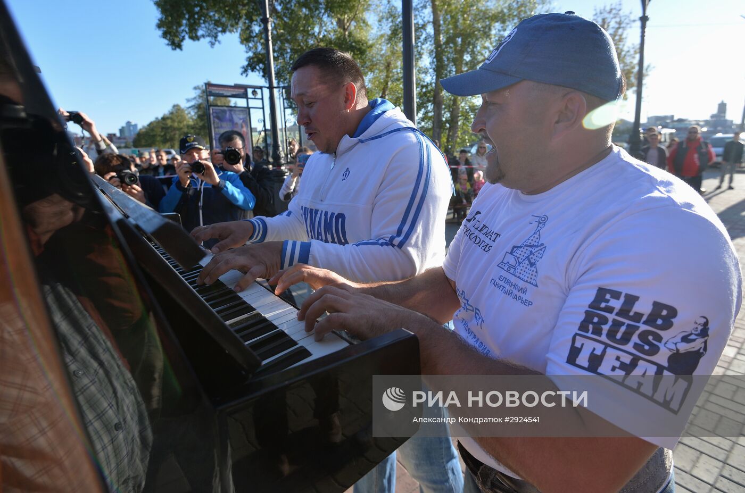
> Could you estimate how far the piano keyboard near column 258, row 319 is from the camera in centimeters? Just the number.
108.0
